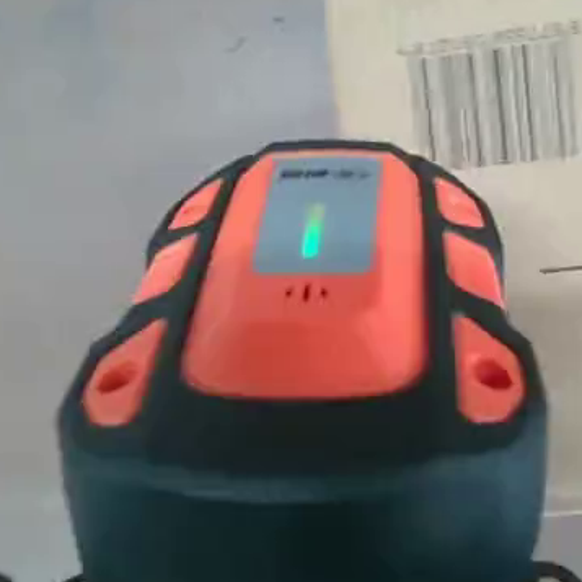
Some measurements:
(1) How wide must the gripper open to fit around the printed barcode seen at (494, 97)? I need it in m. Reply in plain English.
Solution: 0.054 meters wide.
(2) Range to the printed barcode seen at (494, 97)? I need it in m. Reply in plain English.
Solution: It's 0.212 meters away.
